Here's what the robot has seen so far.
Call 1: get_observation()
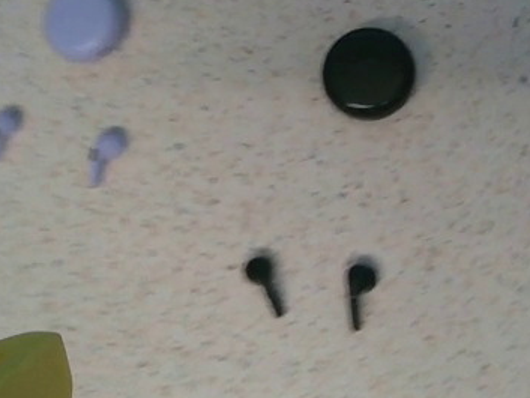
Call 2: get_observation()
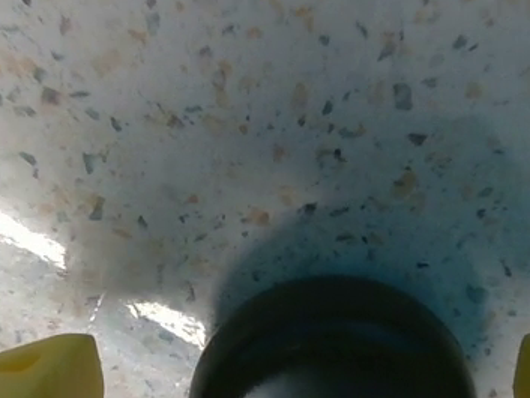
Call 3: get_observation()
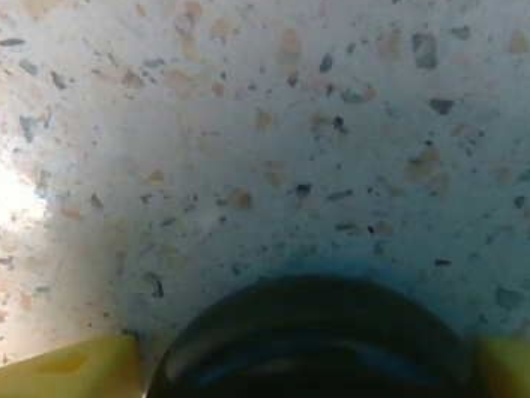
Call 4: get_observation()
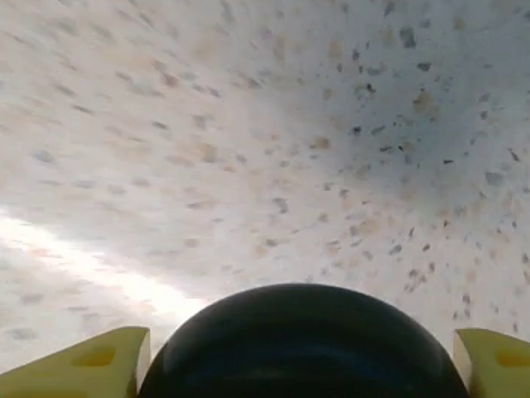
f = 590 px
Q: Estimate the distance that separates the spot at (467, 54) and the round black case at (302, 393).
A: 92 millimeters
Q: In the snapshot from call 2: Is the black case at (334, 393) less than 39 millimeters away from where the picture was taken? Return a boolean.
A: false
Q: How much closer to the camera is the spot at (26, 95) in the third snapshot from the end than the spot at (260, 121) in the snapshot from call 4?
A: 47 millimeters
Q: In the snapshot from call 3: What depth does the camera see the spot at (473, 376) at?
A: 79 millimeters
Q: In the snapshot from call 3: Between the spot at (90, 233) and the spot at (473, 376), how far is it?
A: 57 millimeters
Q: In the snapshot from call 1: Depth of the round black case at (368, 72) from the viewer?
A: 294 millimeters
